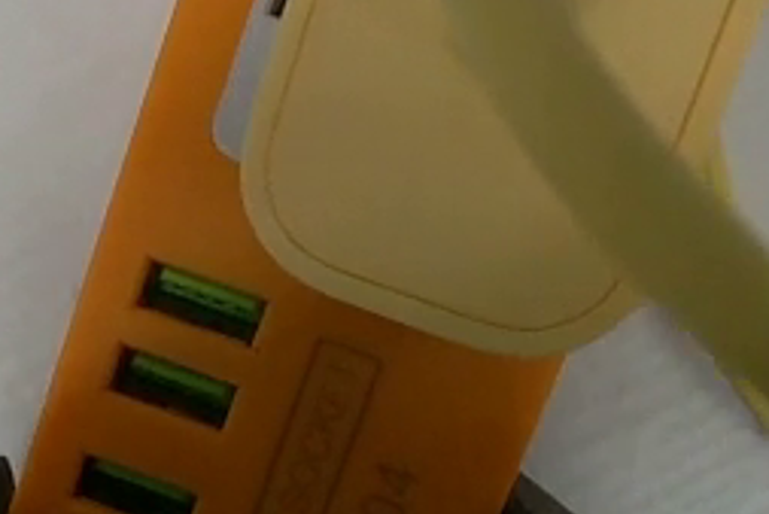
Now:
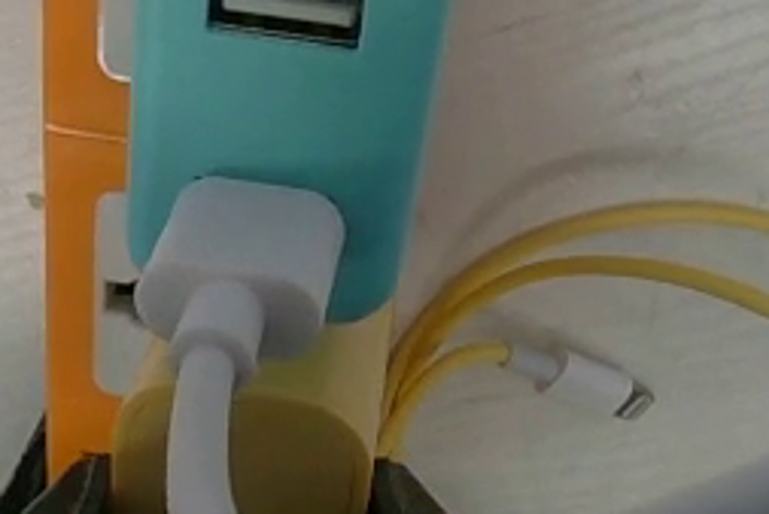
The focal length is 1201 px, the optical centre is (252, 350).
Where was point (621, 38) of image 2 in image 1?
out of view
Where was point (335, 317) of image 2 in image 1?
moved
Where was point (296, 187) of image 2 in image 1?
moved
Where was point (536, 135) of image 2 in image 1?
out of view
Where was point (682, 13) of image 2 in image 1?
out of view
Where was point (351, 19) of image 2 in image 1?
out of view
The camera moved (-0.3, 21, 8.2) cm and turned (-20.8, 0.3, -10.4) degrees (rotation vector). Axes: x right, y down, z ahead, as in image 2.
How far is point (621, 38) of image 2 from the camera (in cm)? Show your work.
Same point in image 1: out of view, so can't triangulate
Depth ≈ 17.7 cm
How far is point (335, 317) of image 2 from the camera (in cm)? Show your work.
Same point in image 1: it moved, so can't triangulate
Depth ≈ 11.9 cm
